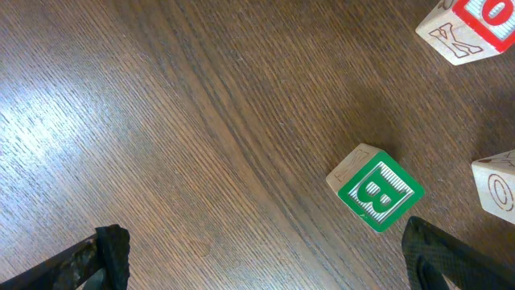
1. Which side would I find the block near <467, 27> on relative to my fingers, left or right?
I'd say right.
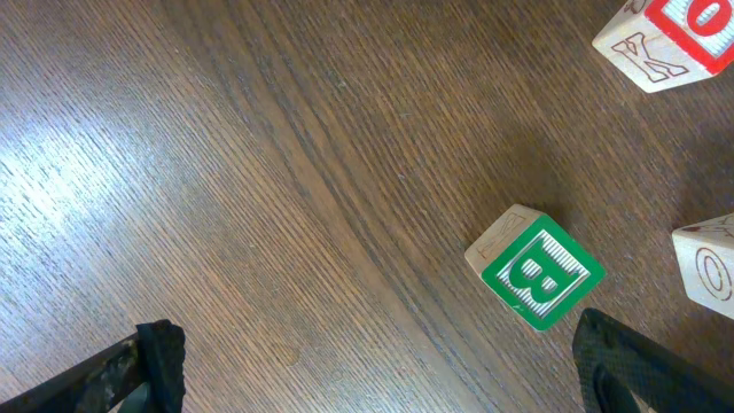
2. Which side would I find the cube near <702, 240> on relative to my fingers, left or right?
I'd say right.
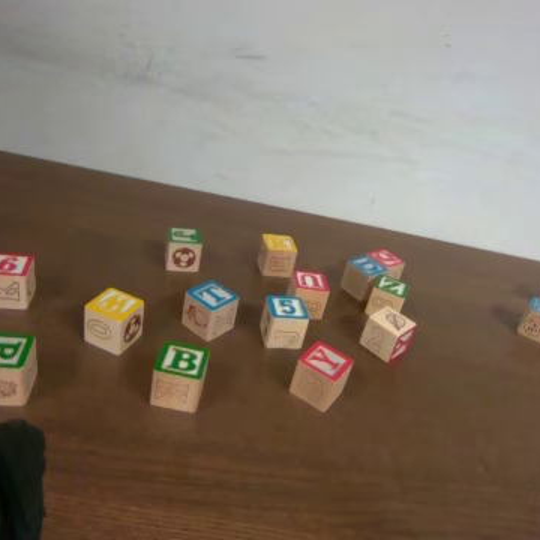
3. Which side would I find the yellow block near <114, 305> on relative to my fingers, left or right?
I'd say left.
